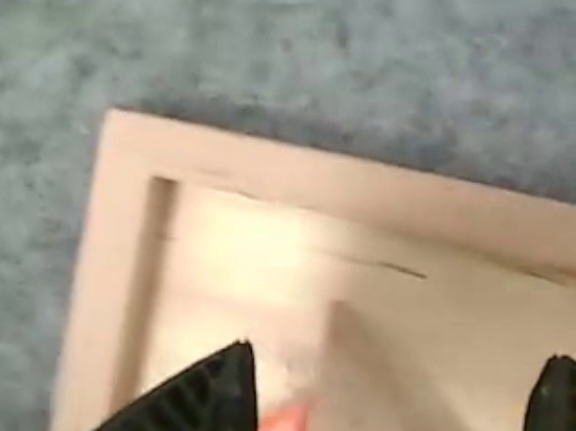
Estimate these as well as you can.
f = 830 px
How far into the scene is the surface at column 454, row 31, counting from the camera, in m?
Approximately 0.154 metres.

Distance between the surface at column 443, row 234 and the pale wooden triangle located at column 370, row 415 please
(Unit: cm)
Close to 3.8 centimetres.

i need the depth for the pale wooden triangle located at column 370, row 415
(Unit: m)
0.158 metres, roughly.

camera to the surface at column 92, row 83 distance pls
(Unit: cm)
The camera is 17.5 centimetres from the surface at column 92, row 83.

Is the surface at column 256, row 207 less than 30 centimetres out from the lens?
yes

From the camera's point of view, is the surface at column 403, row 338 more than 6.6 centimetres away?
yes

